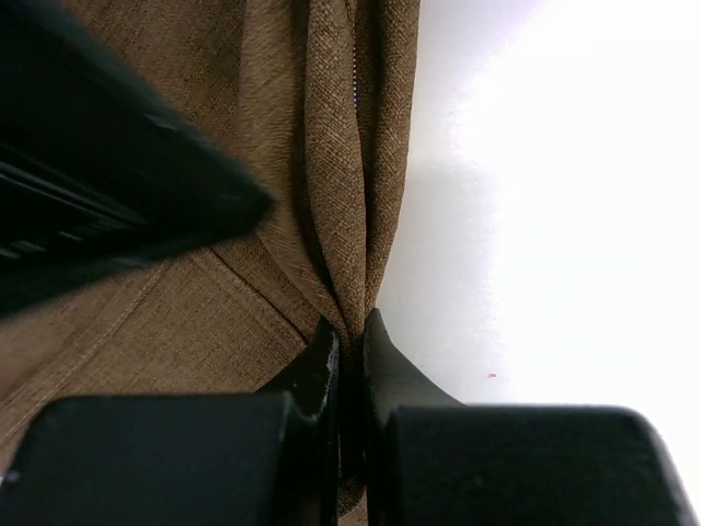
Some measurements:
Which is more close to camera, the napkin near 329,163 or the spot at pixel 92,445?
the spot at pixel 92,445
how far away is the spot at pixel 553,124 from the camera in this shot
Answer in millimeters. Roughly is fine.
128 mm
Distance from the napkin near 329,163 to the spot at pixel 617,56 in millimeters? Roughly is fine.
88 mm
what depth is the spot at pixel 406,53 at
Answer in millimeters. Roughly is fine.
123 mm
